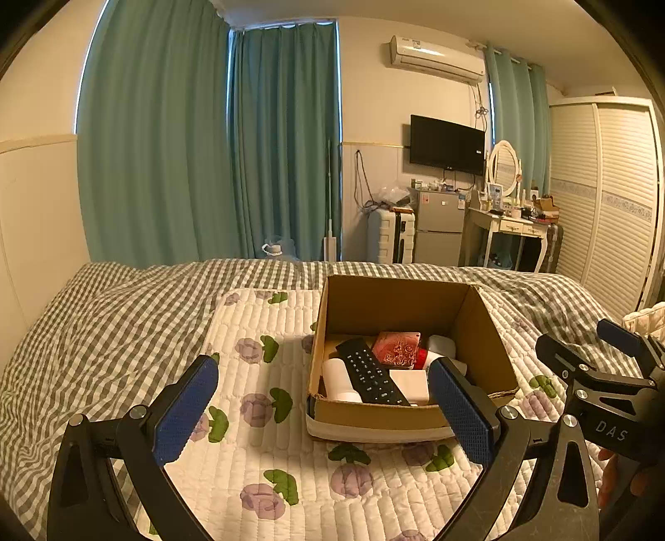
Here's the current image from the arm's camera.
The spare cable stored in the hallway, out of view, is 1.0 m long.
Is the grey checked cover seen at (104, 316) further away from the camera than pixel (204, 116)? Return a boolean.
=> False
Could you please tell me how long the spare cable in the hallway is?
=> The spare cable is 1.0 m long.
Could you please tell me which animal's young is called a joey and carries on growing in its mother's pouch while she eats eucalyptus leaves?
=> The koala.
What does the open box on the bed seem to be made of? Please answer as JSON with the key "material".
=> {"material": "cardboard"}
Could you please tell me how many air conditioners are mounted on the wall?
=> There is one air conditioner on the wall.
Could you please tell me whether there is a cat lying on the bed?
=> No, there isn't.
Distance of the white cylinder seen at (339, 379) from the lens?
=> About 0.29m from the camera.
